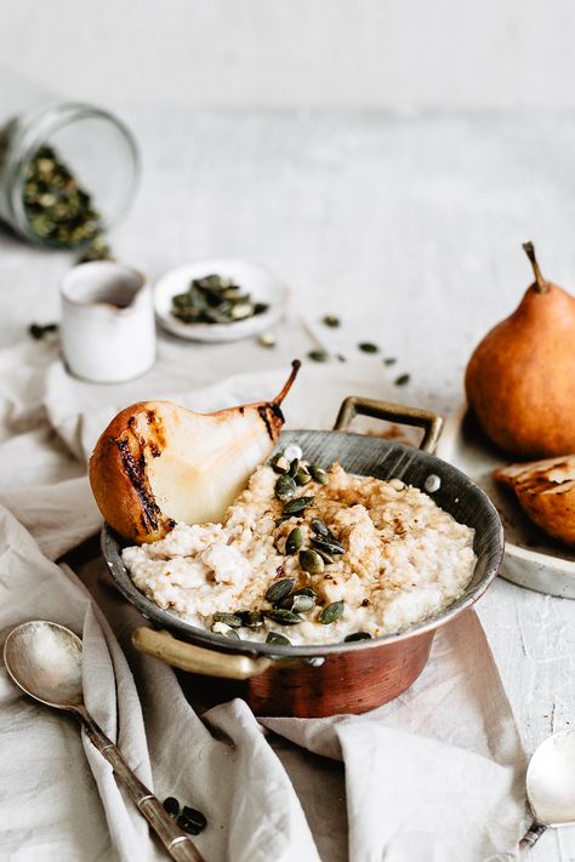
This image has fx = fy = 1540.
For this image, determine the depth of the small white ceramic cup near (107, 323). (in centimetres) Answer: Approximately 89.8 cm.
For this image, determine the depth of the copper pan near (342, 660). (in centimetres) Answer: Approximately 64.6 cm.
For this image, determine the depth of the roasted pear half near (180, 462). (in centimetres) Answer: Approximately 71.5 cm.
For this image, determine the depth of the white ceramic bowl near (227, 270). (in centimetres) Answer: Approximately 102.0 cm.
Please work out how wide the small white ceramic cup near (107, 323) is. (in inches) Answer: Approximately 2.1 in.
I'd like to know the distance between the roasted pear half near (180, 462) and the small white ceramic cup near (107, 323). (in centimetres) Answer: Approximately 20.6 cm.
